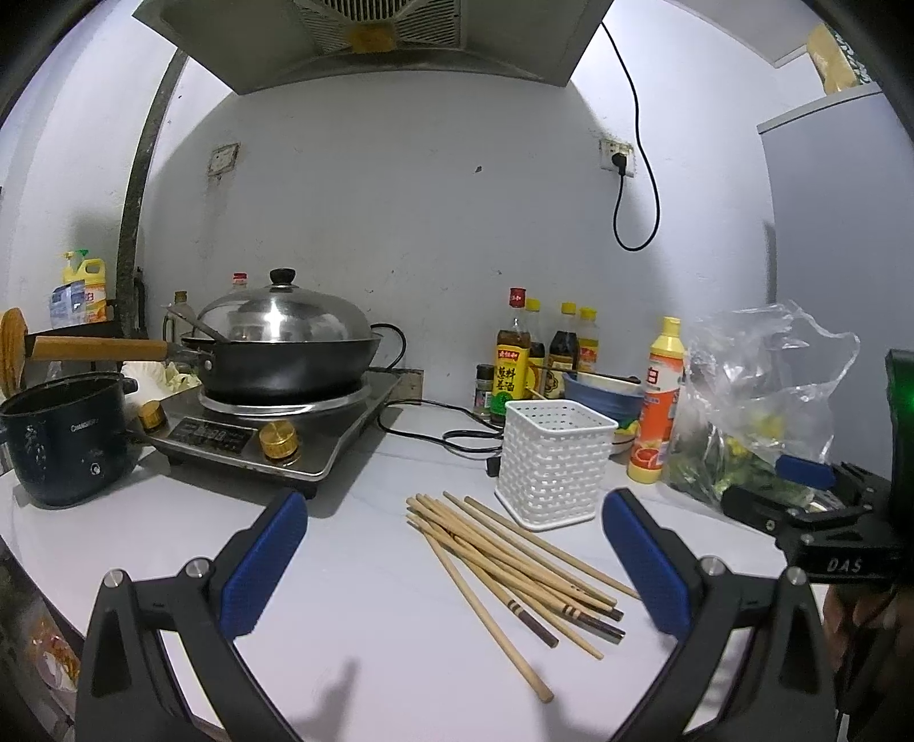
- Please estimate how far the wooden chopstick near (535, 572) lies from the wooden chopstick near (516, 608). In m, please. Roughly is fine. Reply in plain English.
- ~0.04 m
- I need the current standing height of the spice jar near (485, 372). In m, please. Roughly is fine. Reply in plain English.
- I'd say 0.10 m.
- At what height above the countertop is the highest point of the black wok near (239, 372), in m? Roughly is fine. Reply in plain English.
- Its top is 0.17 m up.
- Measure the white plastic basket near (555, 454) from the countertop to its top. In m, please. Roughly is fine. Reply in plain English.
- It stands 0.12 m high.
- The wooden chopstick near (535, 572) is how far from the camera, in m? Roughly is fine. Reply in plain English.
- Looks like 0.27 m.
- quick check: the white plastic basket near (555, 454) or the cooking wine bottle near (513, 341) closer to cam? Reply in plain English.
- The white plastic basket is nearer the lens.
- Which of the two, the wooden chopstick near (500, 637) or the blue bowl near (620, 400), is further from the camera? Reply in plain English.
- The blue bowl, by depth.
